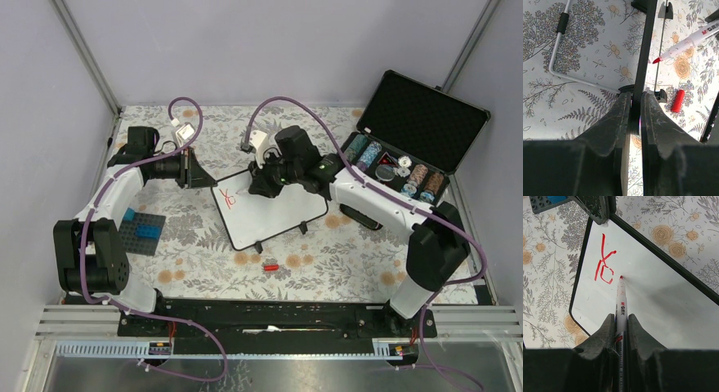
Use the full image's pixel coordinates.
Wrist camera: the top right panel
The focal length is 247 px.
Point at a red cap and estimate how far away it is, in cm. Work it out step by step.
Pixel: (677, 100)
Edge pixels: (674, 112), (682, 89)
Size in the image = √((682 - 674)² + (112 - 89)²) = 24 px
Physical size ≈ 4.1 cm
Depth = focal length × physical size / size in the image = 247 × 4.1 / 24 = 42.2 cm
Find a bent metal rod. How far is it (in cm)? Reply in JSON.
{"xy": [554, 51], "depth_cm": 29.7}
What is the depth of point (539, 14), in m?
0.296
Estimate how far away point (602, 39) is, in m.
0.346
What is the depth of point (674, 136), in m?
0.080
